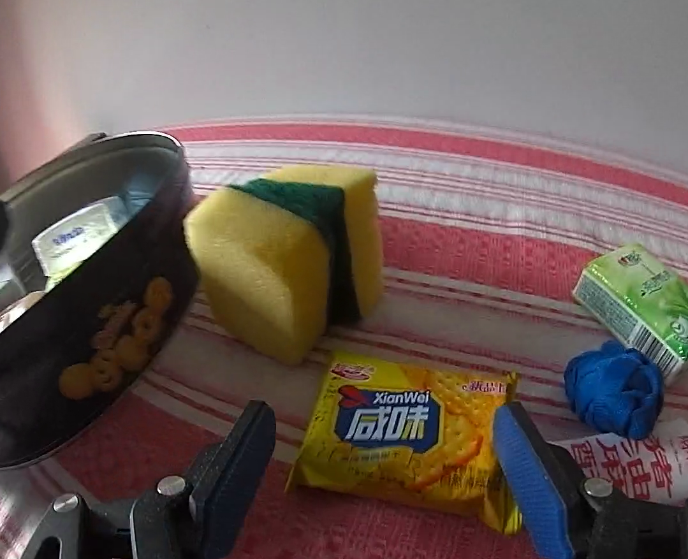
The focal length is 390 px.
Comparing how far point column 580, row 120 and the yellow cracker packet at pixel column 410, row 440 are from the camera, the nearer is the yellow cracker packet at pixel column 410, row 440.
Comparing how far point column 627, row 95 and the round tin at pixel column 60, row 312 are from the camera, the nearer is the round tin at pixel column 60, row 312.
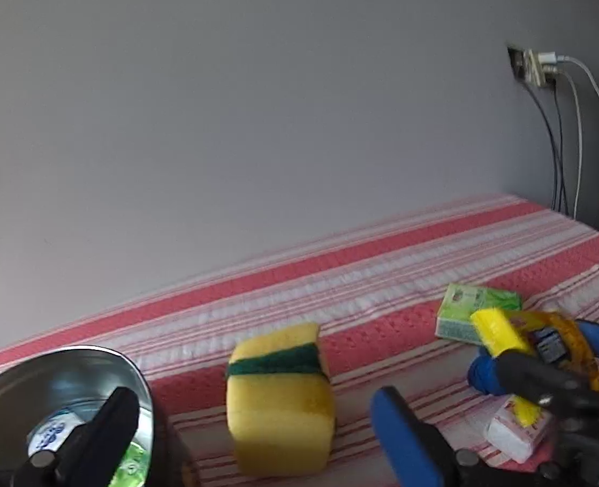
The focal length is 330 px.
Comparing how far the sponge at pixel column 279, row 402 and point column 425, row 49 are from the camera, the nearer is the sponge at pixel column 279, row 402.
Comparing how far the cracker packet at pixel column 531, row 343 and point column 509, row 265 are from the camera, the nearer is the cracker packet at pixel column 531, row 343.
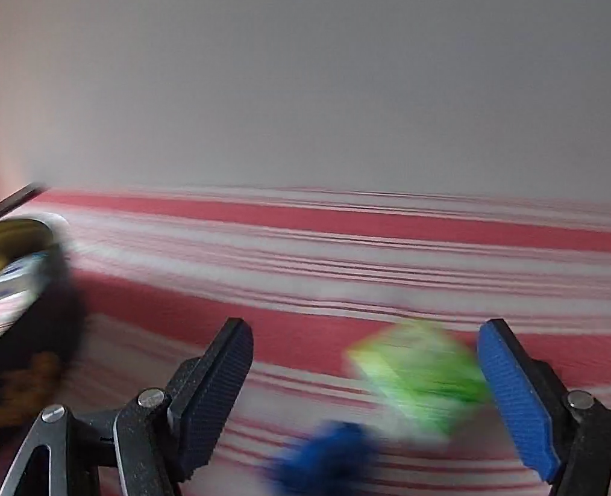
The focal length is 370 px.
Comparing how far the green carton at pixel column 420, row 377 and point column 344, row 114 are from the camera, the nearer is the green carton at pixel column 420, row 377.
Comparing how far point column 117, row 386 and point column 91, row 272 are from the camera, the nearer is point column 117, row 386.
